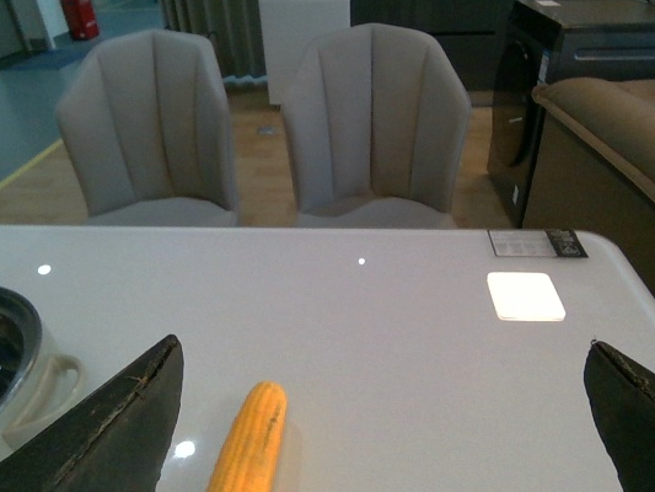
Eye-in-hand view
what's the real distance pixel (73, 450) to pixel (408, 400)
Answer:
Approx. 18.8 inches.
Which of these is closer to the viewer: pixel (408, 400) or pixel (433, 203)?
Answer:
Pixel (408, 400).
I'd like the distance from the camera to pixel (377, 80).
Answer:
Approx. 48.3 inches.
